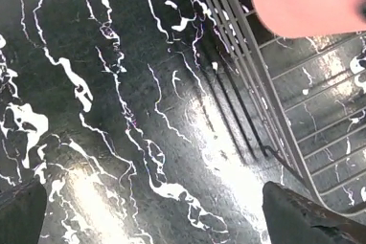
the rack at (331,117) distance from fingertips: 26.9 centimetres
